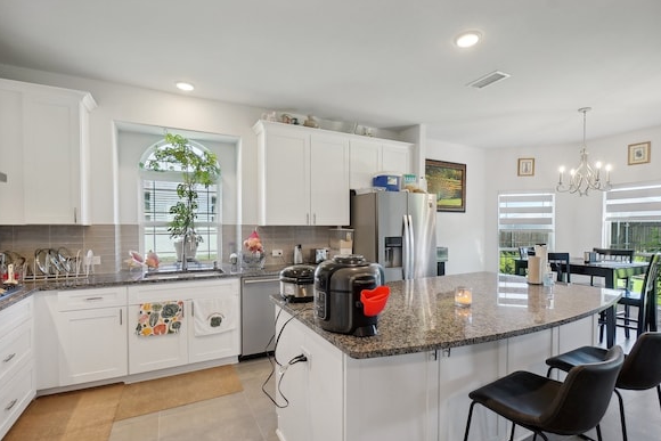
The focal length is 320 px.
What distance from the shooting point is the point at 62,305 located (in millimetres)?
2589

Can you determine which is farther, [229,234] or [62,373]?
[229,234]

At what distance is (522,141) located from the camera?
5.10 meters

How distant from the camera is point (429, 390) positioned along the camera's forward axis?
1.48 m

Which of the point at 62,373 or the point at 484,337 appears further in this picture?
the point at 62,373

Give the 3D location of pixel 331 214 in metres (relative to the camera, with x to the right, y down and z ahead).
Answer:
(0.01, -0.07, 3.83)

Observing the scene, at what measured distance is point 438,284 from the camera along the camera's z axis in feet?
8.24

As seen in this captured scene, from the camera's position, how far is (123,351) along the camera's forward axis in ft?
9.07

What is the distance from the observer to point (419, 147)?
434 cm

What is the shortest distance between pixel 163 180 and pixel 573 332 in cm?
396

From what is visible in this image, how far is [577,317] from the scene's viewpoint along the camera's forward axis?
163cm

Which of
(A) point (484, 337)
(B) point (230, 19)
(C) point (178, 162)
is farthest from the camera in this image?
(C) point (178, 162)

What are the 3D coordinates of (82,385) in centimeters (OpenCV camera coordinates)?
(-202, 135, 270)

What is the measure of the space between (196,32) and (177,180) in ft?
5.98

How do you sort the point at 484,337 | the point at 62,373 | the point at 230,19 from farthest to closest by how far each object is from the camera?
the point at 62,373 → the point at 230,19 → the point at 484,337

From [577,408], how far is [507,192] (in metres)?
5.01

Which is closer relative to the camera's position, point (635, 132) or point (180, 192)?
point (180, 192)

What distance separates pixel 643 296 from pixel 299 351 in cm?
380

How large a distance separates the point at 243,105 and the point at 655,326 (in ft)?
17.6

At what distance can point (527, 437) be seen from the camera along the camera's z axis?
1959 mm

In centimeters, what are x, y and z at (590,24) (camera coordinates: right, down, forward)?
(170, -128, 206)

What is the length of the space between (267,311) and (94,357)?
4.68 ft

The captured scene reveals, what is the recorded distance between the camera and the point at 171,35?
233 centimetres
